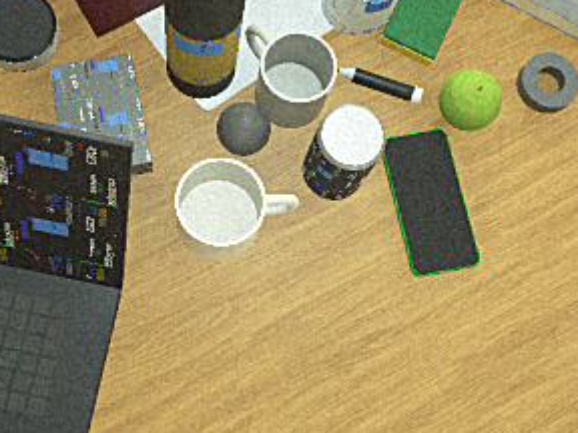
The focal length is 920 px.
- range the marker at pixel x=382, y=85 to the point at x=320, y=137 (cm): 17
- further back: the marker at pixel x=382, y=85 or the can at pixel x=344, y=151: marker
- measured depth of the point at x=103, y=101 (cm): 94
- more remote of the point at x=117, y=245 and the point at x=518, y=187: point at x=518, y=187
- the point at x=243, y=221 observed depth (cm): 96
- more distant: the point at x=63, y=179 or the point at x=63, y=81: point at x=63, y=81
- the point at x=320, y=137 camera range (cm): 87
